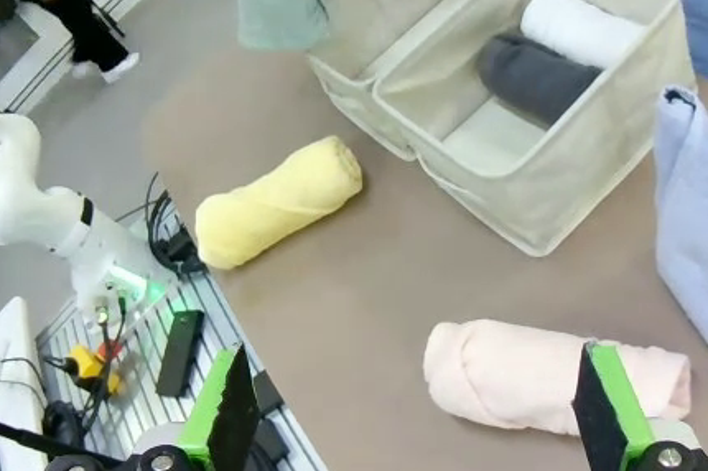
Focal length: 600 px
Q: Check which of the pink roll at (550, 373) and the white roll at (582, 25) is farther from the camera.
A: From the camera's viewpoint, the farther of the pink roll at (550, 373) and the white roll at (582, 25) is the white roll.
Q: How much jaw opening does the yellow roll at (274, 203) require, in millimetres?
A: Side to side, the width of the yellow roll at (274, 203) is about 82 millimetres.
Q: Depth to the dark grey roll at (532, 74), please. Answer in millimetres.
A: Measured from the camera, the dark grey roll at (532, 74) is 634 millimetres away.
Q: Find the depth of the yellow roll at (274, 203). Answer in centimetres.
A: Measured from the camera, the yellow roll at (274, 203) is 71.1 centimetres away.
